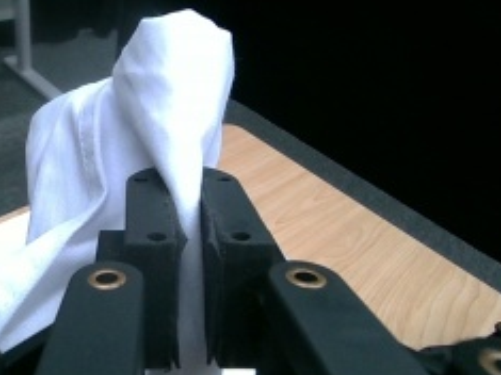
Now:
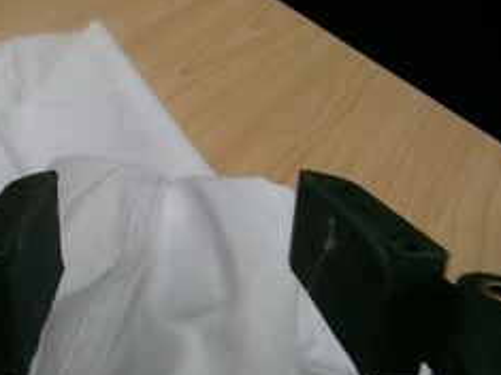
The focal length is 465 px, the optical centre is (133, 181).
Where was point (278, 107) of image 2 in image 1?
[329, 243]
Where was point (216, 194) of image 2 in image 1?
hidden
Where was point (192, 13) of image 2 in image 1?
[281, 191]
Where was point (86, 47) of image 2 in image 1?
hidden
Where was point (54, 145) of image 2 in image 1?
hidden
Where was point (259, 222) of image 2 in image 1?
hidden
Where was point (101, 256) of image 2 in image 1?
hidden
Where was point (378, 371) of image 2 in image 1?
on the gripper
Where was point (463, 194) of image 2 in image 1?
[437, 296]
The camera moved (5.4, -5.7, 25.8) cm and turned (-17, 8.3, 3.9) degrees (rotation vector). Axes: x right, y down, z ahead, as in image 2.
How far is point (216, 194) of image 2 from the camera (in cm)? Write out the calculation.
In image 1: hidden, so can't triangulate
Depth ≈ 15.1 cm
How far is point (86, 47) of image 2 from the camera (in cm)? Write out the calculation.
In image 1: hidden, so can't triangulate
Depth ≈ 23.1 cm
